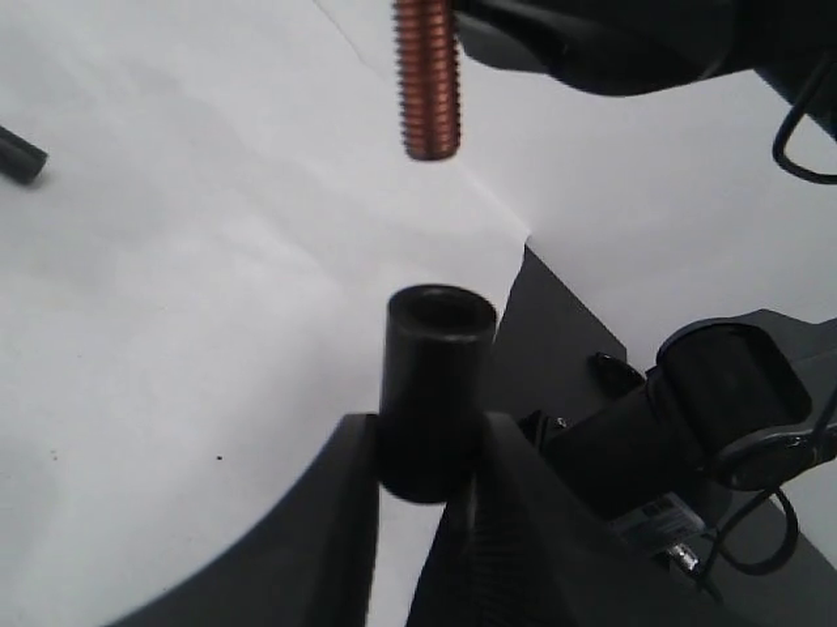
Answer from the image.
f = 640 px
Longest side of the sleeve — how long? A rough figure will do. 4 cm
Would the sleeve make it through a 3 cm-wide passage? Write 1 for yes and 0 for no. 1
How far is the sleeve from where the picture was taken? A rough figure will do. 10 cm
